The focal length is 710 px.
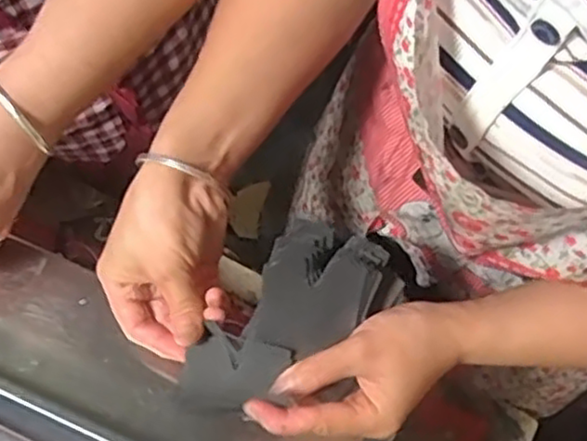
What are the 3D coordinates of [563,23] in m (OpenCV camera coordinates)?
(0.102, -0.073, 0.286)

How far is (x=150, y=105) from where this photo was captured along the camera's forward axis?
2.174 ft

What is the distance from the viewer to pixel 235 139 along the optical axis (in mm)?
446

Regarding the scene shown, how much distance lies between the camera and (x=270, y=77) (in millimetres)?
449

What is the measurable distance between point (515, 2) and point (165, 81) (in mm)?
416

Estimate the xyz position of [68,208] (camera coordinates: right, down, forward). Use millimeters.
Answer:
(-225, -10, 718)

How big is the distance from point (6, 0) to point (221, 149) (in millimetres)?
185

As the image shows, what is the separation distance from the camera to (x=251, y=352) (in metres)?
0.40

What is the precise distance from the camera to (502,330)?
0.41 m

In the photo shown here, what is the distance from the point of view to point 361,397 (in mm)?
397

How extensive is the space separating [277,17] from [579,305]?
0.803 feet

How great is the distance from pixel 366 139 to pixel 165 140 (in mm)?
195

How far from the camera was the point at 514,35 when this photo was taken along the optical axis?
0.32 metres

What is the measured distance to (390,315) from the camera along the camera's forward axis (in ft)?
1.35

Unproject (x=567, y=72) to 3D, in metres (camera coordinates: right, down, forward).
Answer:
(0.114, -0.060, 0.311)

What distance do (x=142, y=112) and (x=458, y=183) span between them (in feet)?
1.40

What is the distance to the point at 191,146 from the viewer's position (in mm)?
433
